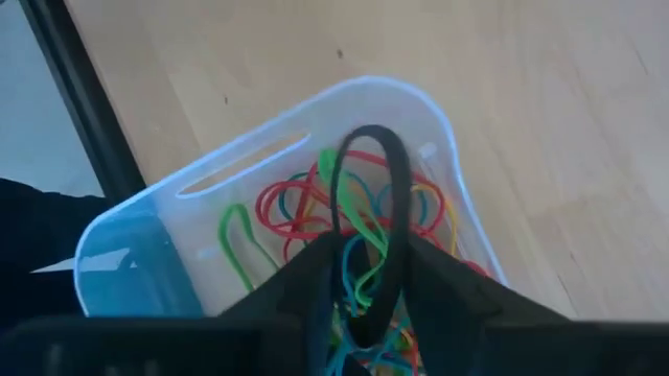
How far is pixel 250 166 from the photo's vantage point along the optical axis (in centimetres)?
18.0

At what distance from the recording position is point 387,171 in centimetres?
15.5

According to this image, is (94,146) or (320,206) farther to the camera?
(94,146)

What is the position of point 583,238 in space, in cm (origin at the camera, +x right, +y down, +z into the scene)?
(11.0, 2.2, 14.9)

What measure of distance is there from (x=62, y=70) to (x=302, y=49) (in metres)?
0.151

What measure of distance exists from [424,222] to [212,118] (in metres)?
0.125

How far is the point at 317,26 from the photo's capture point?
16.8 cm

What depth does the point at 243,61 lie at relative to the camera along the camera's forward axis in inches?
7.04

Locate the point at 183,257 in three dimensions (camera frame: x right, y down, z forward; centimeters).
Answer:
(-8.9, 4.1, 19.9)

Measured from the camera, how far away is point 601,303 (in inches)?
5.90

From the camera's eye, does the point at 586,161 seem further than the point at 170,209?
No

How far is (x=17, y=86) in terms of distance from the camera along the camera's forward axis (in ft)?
0.694

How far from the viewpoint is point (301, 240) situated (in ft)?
0.552

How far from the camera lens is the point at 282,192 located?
0.551 feet

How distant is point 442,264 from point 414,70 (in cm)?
11.1

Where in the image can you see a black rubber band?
(397, 166)

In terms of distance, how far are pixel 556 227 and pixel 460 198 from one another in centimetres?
4.3
